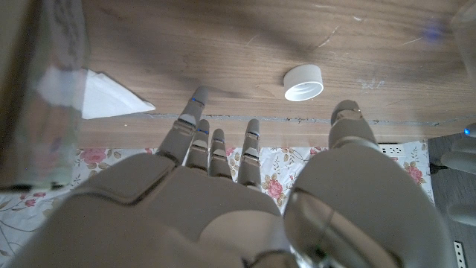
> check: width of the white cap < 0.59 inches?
No
